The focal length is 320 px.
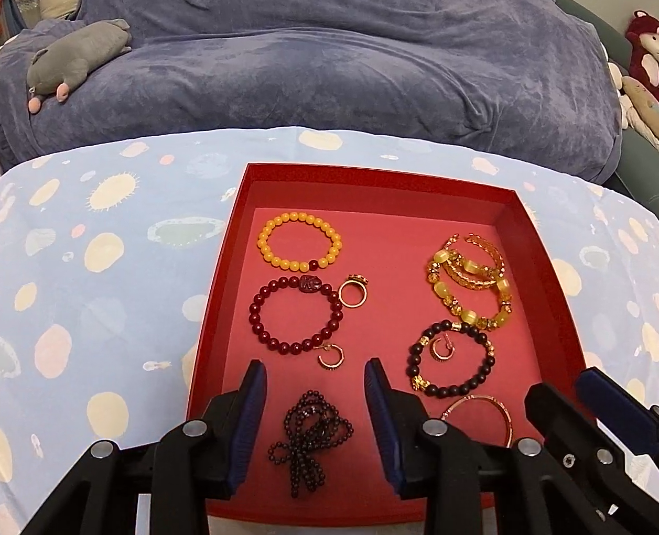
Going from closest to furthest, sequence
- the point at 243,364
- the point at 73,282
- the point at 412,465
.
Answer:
the point at 412,465 < the point at 243,364 < the point at 73,282

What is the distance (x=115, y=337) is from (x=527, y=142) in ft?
3.32

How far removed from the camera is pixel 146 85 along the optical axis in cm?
63.8

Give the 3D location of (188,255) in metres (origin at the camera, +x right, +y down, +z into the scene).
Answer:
(-0.116, -0.011, 0.248)

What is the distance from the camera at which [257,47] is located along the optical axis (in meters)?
0.73

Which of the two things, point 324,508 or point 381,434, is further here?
point 324,508

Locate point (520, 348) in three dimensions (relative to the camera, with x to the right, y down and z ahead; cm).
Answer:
(15.1, 6.1, 21.6)

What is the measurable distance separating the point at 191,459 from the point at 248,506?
119 millimetres

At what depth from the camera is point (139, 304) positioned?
21.6cm

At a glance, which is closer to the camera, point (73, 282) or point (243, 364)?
point (243, 364)

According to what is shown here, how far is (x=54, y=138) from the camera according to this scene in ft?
2.07

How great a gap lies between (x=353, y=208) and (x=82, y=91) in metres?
0.93

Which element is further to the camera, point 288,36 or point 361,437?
point 288,36

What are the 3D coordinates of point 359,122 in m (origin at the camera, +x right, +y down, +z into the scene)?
(0.078, -0.359, 0.739)

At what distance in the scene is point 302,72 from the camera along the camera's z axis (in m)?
0.67

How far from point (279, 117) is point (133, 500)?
2.586 feet

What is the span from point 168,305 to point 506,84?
39.46 inches

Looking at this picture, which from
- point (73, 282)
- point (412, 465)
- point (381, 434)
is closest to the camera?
point (412, 465)

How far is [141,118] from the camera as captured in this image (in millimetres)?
665

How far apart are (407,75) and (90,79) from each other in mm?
911

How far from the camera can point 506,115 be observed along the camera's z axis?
28.05 inches

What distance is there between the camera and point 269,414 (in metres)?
0.18

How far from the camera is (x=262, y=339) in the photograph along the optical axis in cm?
20.4
